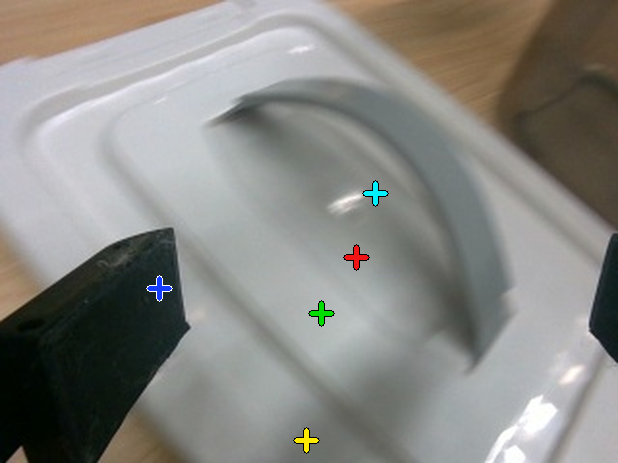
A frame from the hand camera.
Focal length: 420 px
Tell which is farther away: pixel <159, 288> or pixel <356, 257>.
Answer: pixel <356, 257>
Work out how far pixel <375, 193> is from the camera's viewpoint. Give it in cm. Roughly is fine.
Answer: 17
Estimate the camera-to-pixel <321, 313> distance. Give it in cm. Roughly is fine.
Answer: 14
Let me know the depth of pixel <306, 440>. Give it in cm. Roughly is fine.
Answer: 12
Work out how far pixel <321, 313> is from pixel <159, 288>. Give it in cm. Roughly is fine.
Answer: 7
